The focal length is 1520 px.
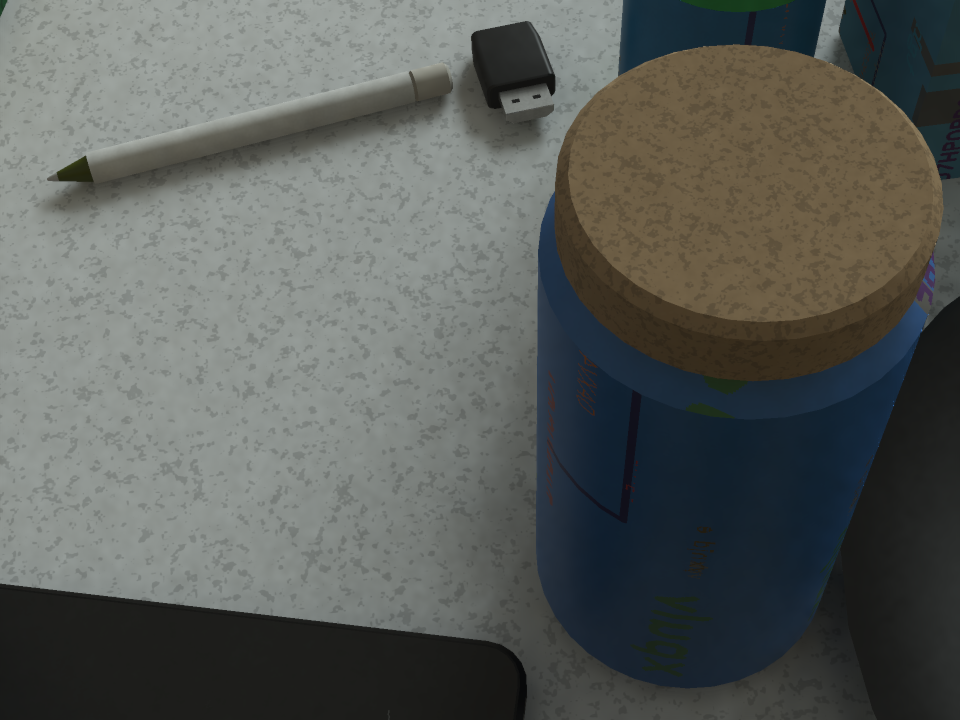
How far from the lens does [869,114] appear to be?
24.7cm

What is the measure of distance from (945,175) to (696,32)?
3.57 inches

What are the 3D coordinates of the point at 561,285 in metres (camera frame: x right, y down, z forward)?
(0.013, -0.012, 0.251)

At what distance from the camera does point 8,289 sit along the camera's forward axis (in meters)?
0.406

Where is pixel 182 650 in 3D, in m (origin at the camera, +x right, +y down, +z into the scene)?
(-0.066, 0.065, 0.338)

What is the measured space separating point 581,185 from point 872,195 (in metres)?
0.045

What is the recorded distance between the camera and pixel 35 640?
0.341 m

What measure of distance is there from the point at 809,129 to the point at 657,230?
1.29 inches

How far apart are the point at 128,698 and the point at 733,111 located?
185 millimetres

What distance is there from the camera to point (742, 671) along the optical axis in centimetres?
32.9

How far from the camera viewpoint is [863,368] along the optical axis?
0.241m

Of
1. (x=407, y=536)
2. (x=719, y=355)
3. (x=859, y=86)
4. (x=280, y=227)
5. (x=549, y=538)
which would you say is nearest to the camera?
(x=719, y=355)

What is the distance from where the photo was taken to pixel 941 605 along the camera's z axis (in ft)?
1.100

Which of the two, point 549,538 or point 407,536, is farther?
point 407,536

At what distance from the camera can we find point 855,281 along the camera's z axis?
0.749 ft

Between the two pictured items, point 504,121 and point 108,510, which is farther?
point 504,121

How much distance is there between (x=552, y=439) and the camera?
284 mm
